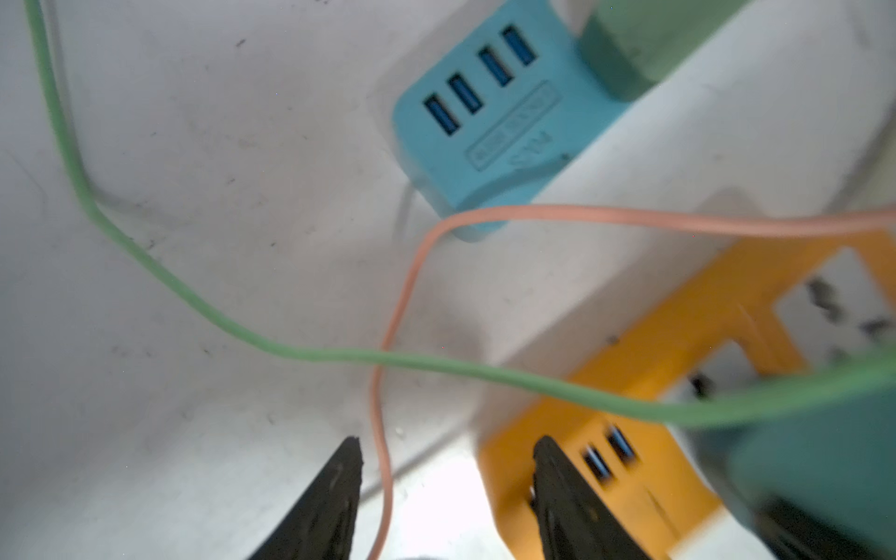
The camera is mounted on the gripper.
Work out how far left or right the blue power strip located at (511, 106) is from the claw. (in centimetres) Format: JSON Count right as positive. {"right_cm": 2}
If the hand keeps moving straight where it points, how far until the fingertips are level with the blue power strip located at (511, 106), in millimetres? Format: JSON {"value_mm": 44}
